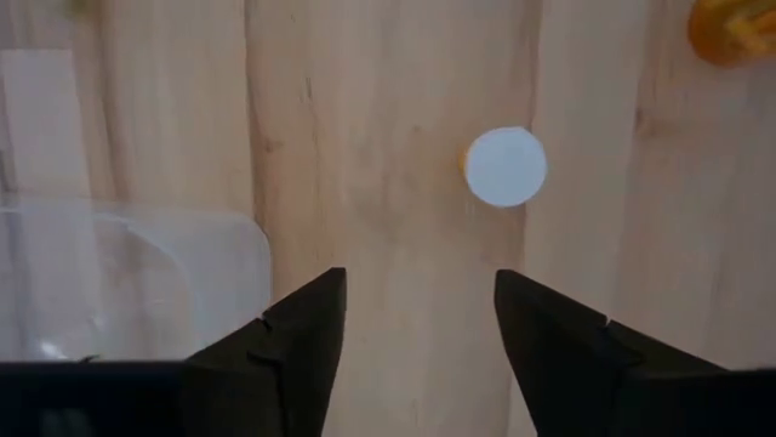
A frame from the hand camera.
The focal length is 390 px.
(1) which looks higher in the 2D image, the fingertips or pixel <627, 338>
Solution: The fingertips.
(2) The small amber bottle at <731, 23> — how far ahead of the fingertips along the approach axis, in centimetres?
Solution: 7.8
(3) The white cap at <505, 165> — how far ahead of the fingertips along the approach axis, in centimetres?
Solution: 3.3
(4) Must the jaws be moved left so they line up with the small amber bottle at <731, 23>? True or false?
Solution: False.
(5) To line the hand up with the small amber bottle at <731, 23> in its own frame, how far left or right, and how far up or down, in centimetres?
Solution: right 12.6; up 7.7
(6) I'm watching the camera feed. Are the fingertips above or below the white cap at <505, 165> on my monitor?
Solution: Below.
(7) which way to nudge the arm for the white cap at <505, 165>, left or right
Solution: right
